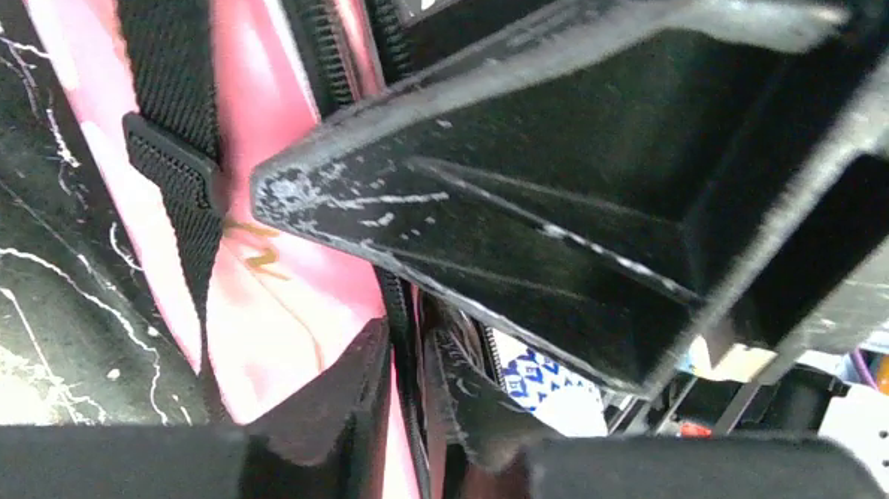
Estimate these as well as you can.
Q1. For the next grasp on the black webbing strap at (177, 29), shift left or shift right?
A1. left

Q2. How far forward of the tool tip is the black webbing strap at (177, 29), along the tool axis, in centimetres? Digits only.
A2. 1.8

